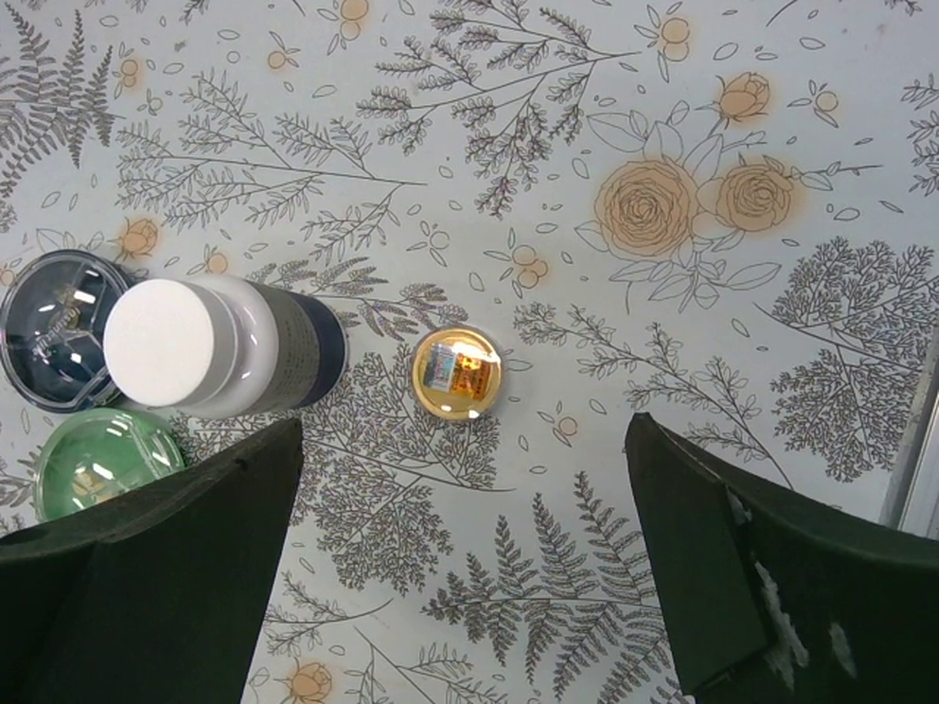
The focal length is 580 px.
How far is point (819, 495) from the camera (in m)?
0.214
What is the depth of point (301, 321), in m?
0.212
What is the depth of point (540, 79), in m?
0.238
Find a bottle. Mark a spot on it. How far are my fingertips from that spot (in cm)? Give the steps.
Where the fingertips would meet: pixel (464, 432), depth ~ 14.9 cm
Bottle: pixel (213, 345), depth ~ 16.8 cm
Ahead = object depth - fingertip depth = 16.8 - 14.9 = 1.9 cm
Right of the fingertips ~ -7.4 cm
Down from the fingertips ~ -2.3 cm
Straight-line distance = sqrt(ahead**2 + right**2 + down**2) = sqrt(1.9**2 + (-7.4)**2 + (-2.3)**2) = 8.0 cm
